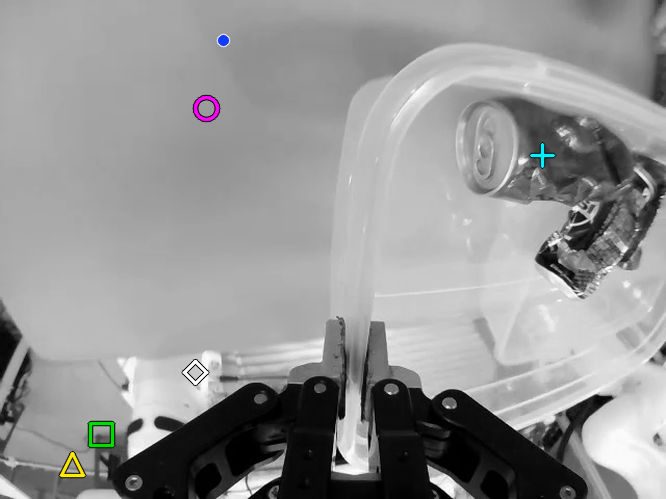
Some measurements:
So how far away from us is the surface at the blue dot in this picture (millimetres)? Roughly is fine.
271 millimeters
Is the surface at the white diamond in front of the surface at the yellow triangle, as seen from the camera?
yes
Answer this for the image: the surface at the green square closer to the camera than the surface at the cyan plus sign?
no
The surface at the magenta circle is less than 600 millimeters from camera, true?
yes
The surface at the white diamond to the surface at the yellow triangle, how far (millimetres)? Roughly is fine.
2970 millimeters
